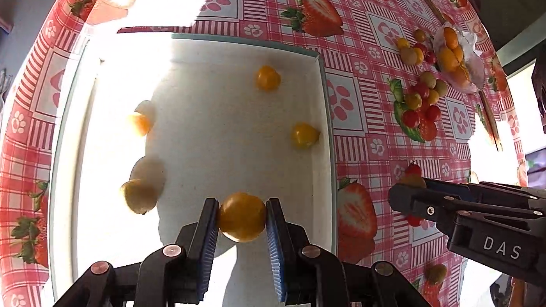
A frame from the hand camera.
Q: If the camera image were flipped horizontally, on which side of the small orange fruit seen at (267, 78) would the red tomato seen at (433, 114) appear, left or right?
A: left
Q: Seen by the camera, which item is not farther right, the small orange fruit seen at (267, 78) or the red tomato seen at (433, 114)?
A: the small orange fruit
